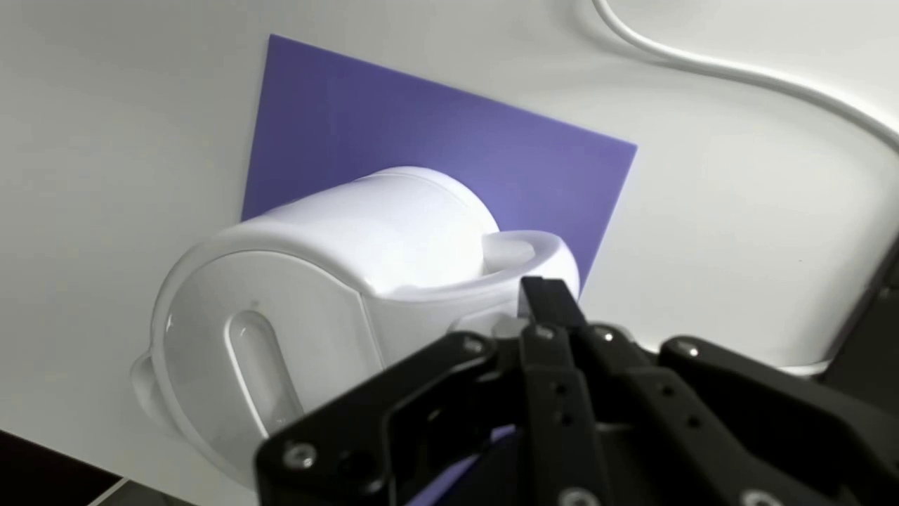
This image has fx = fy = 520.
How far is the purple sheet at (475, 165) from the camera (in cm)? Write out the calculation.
True size ≈ 26.2 cm
Edge pixels: (256, 126), (619, 191)
Size in pixels = √((619 − 256)² + (191 − 126)²) = 369 px
Distance = focal length × true size / size in pixels = 520 × 26.2 / 369 = 36.9 cm
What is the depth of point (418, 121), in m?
0.35
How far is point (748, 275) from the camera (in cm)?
32.4
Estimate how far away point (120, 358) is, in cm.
47.6
